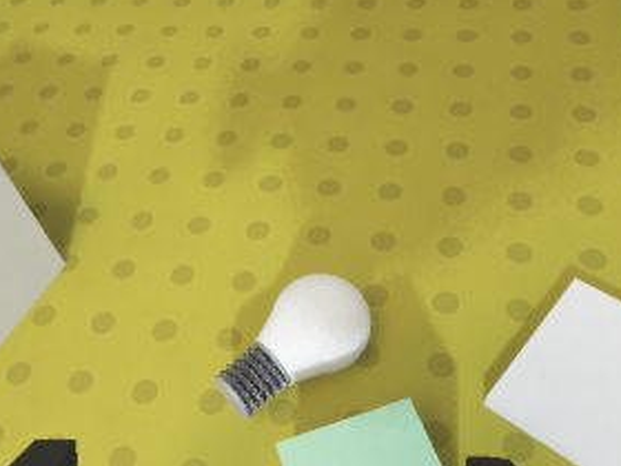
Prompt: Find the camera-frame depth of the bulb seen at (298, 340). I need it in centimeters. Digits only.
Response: 19.0

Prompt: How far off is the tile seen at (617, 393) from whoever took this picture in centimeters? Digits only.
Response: 19.5

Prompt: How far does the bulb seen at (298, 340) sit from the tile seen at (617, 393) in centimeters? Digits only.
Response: 9.3

